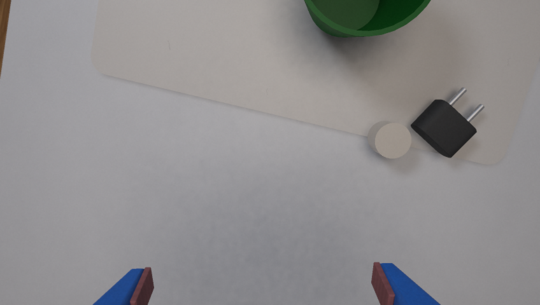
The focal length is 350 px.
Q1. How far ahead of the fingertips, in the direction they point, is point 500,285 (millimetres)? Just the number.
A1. 134

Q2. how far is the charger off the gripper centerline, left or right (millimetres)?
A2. right: 138

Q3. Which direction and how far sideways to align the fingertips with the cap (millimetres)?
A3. right: 96

